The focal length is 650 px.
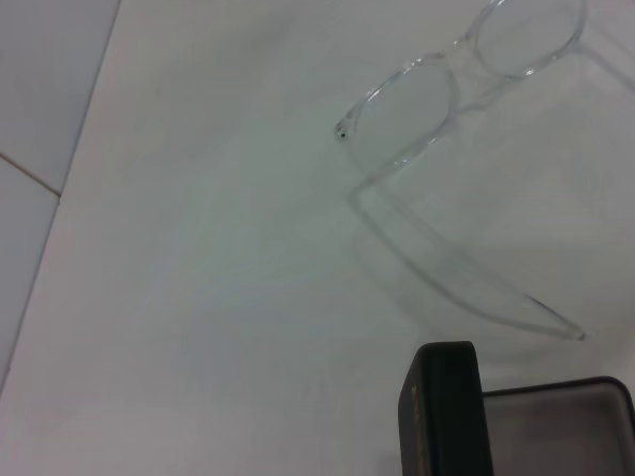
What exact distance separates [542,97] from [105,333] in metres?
0.31

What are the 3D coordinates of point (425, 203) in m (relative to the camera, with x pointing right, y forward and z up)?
(0.062, 0.379, 0.020)

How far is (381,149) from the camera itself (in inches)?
16.07

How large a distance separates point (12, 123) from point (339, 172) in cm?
24.8

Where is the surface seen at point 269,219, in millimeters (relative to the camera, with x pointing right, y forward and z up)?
(-31, 421, 12)

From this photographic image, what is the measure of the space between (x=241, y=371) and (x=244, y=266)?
0.227 feet

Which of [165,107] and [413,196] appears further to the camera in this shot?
[165,107]

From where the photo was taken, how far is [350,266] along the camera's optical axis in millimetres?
381

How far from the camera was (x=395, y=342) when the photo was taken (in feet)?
1.14

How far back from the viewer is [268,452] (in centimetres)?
34.6

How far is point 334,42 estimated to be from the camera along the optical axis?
45.9 centimetres

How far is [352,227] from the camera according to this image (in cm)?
39.2

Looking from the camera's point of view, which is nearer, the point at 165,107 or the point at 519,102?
the point at 519,102

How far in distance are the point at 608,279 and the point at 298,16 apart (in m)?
0.29

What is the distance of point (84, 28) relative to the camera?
21.70 inches

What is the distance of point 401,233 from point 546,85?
4.61 inches

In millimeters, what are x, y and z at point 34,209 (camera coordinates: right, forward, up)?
(-211, 486, 21)

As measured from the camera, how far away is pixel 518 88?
0.38 meters

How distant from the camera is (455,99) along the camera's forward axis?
0.40 m

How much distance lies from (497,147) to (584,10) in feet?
0.31

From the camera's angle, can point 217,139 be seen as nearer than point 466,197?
No
